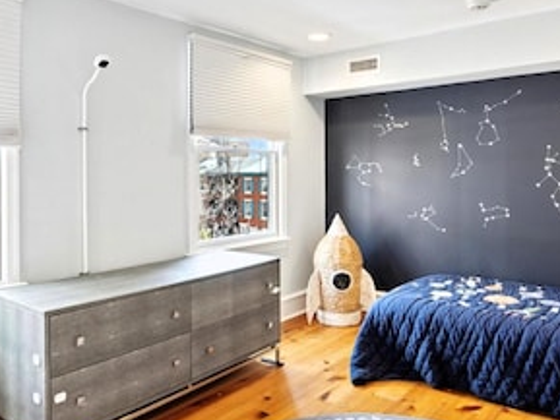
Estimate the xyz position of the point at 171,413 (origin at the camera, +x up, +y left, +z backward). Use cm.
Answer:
(-108, 59, -269)

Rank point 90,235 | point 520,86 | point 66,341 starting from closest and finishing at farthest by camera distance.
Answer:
point 66,341, point 90,235, point 520,86

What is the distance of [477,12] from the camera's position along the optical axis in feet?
10.2

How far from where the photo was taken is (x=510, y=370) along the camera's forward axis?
9.17 feet

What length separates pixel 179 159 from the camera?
10.7 ft

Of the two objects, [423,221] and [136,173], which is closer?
[136,173]

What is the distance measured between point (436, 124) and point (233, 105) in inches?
65.9

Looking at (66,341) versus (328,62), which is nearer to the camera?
(66,341)

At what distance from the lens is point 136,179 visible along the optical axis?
118 inches

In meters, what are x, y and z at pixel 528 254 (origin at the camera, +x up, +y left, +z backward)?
(-0.30, -1.80, -3.65)

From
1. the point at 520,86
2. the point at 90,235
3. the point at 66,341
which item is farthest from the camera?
the point at 520,86

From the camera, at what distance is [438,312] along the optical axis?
305cm

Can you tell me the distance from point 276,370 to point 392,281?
1547 mm

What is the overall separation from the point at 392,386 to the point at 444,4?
7.79ft

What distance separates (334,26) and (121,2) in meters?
1.47

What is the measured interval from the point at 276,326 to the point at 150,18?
85.4 inches

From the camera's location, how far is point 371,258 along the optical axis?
444cm

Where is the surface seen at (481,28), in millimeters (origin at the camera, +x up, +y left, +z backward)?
(1291, -1408, -3358)

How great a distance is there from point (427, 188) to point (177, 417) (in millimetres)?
2584

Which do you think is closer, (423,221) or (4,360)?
(4,360)

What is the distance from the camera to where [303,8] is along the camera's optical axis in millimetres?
3003

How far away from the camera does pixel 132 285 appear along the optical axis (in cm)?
250

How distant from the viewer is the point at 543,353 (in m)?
2.70
